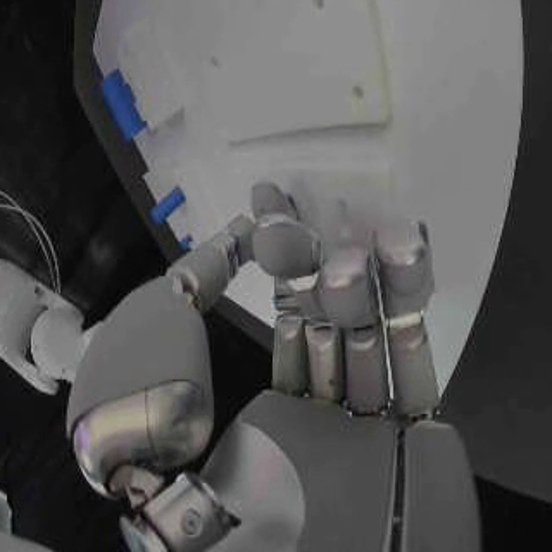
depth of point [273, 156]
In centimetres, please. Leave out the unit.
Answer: 13.6
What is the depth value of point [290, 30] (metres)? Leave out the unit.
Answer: 0.076
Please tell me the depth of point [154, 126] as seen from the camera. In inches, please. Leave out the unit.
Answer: 6.8
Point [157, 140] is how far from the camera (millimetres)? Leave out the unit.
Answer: 226
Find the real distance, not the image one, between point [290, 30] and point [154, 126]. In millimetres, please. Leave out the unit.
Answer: 149
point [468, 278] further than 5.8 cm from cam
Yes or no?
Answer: Yes
